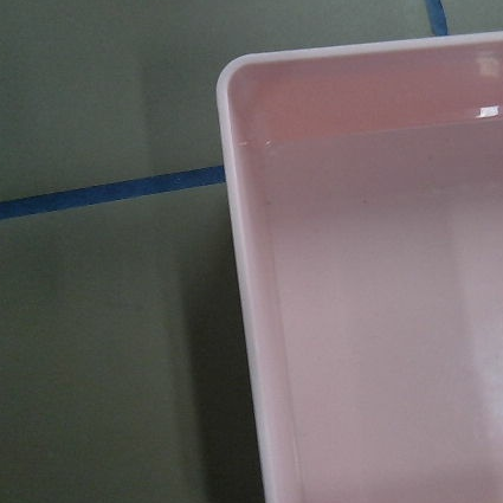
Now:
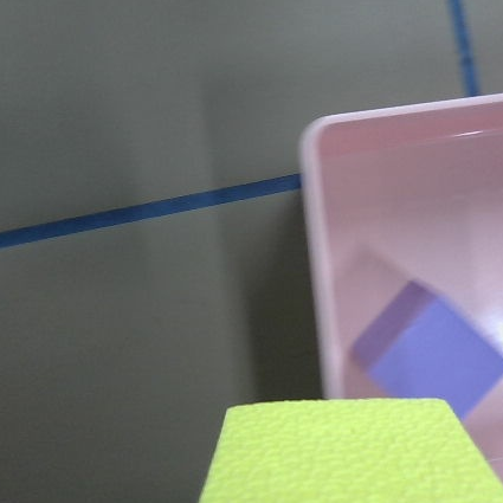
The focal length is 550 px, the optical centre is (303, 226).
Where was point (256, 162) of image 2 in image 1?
[202, 147]
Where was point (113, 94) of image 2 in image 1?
[46, 70]
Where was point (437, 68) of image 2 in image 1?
hidden
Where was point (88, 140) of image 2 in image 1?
[14, 119]
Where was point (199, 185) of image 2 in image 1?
[135, 171]
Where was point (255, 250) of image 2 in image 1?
[196, 248]
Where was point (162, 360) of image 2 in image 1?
[78, 378]
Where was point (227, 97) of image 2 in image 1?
[173, 76]
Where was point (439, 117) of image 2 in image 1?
[400, 70]
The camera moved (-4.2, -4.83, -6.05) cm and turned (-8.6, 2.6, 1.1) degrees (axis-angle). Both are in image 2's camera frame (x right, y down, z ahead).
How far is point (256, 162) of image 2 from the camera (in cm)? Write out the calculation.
Match in image 1: (202, 147)
Lens distortion: small
Without the rotation = (202, 147) rotated by (8.6, -2.6, -1.1) degrees = (170, 61)
Parallax in y = 61 − 162 = -101 px
Pixels from centre = 61 − 226 = -165 px
Depth = (focal length × move down − pixels from centre × move ahead) ÷ parallax = (550 × (-4.83) − (-165) × (-6.05)) ÷ (-101) = (-2656.5 − 998.25) ÷ (-101) = -3654.75 ÷ (-101) = 36.2 cm
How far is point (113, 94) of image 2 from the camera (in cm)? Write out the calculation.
Match in image 1: (46, 70)
Lens distortion: small
Without the rotation = (46, 70) rotated by (8.6, -2.6, -1.1) degrees = (-5, -23)
Parallax in x = -5 − 113 = -118 px
Pixels from centre = -5 − 303 = -308 px
Depth = (focal length × move right − pixels from centre × move ahead) ÷ parallax = (550 × (-4.2) − (-308) × (-6.05)) ÷ (-118) = (-2310 − 1863.4) ÷ (-118) = -4173.4 ÷ (-118) = 35.4 cm
